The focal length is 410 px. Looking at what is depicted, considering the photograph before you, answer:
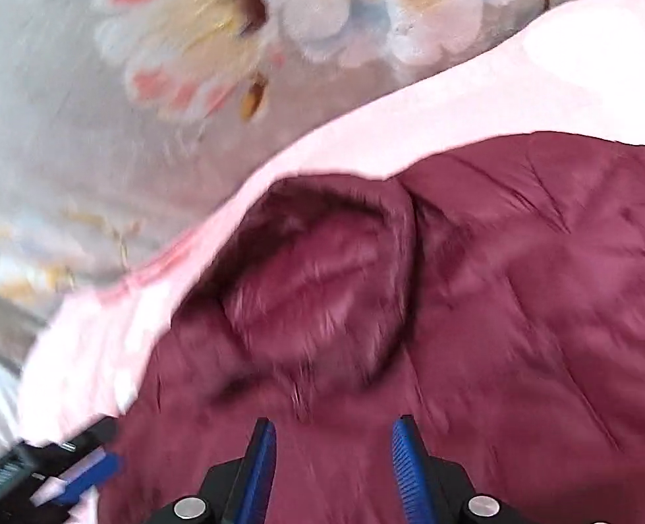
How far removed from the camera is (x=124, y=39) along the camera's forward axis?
29.0 cm

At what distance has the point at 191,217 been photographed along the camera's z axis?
1.697 ft

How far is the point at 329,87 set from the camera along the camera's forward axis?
37.9 centimetres

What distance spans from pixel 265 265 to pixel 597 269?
25.0 cm

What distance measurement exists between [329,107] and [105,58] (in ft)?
0.737

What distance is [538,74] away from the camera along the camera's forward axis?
27.5 cm

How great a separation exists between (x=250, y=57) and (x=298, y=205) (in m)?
0.160

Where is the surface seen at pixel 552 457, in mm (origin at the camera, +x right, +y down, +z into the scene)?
(83, 66, 117)

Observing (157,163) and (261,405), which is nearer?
(261,405)

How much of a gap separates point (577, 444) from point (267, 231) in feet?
0.824

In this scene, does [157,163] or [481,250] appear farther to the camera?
[157,163]

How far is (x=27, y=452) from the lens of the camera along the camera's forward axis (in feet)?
0.533

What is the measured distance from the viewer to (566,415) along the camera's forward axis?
12.1 centimetres

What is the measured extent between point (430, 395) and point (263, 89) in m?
0.318

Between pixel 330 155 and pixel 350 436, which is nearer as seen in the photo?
pixel 350 436

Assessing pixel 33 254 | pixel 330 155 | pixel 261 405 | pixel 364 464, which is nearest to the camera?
pixel 364 464

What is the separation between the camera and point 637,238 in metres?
0.121

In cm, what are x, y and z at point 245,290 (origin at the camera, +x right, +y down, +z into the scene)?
(-6.4, 2.3, 33.7)

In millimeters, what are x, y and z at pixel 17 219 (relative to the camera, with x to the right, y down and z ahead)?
(-433, -82, 466)

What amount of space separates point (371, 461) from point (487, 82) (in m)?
0.309

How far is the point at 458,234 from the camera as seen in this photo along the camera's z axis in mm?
204

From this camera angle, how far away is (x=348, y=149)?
36.1 cm

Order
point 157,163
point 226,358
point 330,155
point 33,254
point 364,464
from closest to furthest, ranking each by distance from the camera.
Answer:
point 364,464
point 226,358
point 330,155
point 157,163
point 33,254
